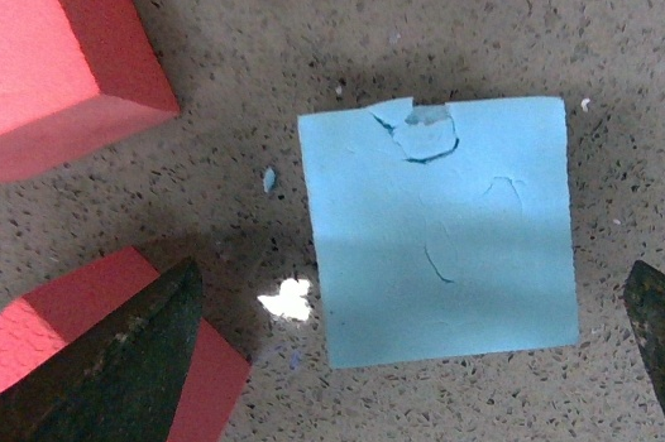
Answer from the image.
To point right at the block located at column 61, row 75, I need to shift 73 millimetres left and 35 millimetres up.
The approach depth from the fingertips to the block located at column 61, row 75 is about 22 millimetres.
